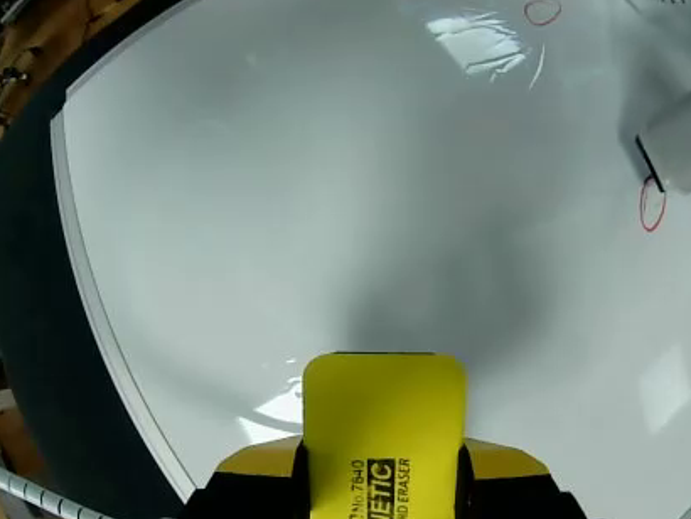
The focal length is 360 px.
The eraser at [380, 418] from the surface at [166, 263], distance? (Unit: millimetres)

152 mm.

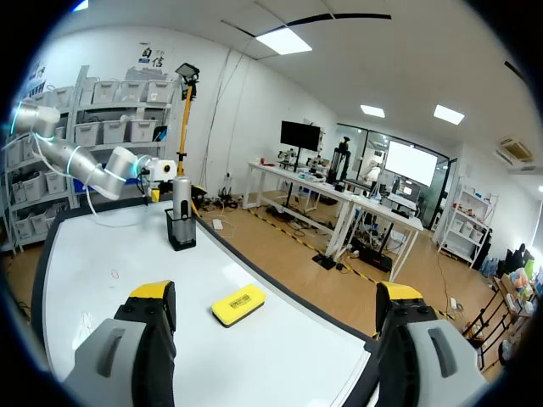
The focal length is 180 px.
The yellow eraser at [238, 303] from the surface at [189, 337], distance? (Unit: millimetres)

117 mm.

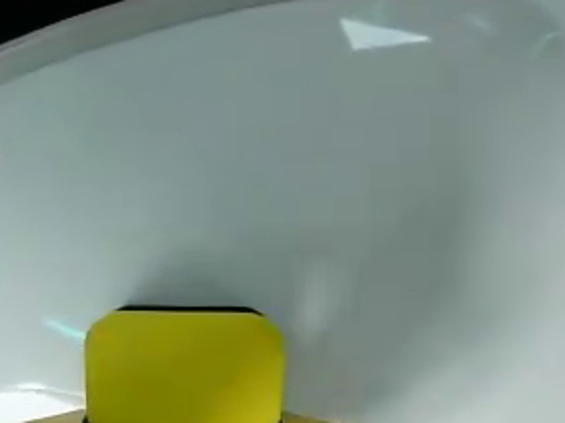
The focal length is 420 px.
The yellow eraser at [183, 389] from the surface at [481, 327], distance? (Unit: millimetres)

110 mm.

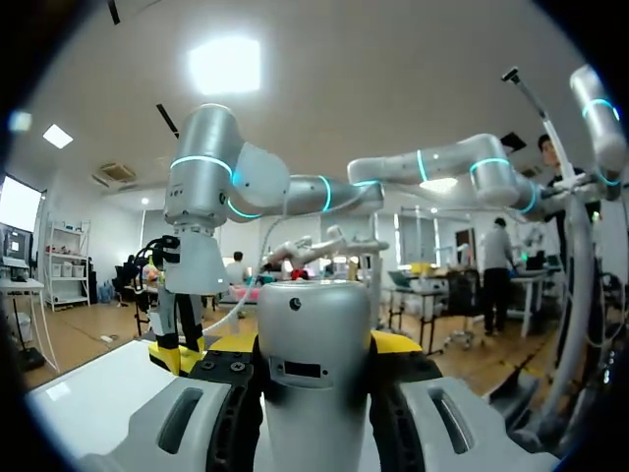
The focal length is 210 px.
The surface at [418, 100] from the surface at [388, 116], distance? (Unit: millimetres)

434 mm.

